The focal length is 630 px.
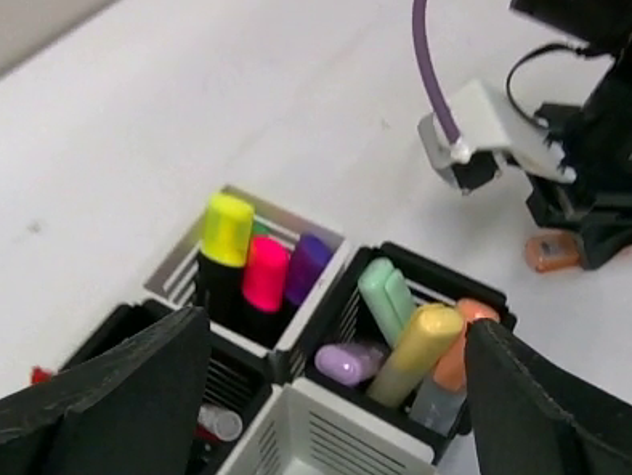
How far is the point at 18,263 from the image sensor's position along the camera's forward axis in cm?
44.2

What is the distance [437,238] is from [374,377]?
0.158 metres

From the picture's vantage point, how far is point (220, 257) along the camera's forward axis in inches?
13.19

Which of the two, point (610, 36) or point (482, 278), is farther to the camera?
point (482, 278)

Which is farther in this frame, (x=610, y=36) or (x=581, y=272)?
(x=581, y=272)

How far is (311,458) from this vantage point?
34.6cm

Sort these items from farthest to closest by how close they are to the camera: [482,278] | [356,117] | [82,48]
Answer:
[82,48], [356,117], [482,278]

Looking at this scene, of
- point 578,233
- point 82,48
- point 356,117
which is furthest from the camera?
point 82,48

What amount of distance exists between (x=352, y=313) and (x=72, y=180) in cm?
26.8

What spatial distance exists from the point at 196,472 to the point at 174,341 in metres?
0.162

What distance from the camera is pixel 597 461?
66mm

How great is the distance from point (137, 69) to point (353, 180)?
22.3 centimetres

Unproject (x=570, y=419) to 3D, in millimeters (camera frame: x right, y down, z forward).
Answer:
(34, 24, 81)

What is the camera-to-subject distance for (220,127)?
52.2 cm

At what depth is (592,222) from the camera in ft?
1.174

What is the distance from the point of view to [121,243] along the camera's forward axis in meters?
0.453

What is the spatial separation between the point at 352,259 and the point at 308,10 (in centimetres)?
37.7

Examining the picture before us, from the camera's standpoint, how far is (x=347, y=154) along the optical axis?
1.654ft

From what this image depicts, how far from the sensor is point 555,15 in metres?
0.299

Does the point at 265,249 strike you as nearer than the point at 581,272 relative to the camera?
Yes

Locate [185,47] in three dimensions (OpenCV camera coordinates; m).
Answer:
(-0.117, -0.171, 0.581)

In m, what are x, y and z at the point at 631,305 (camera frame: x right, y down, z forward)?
(0.219, 0.047, 0.421)

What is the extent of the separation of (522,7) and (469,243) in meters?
0.189
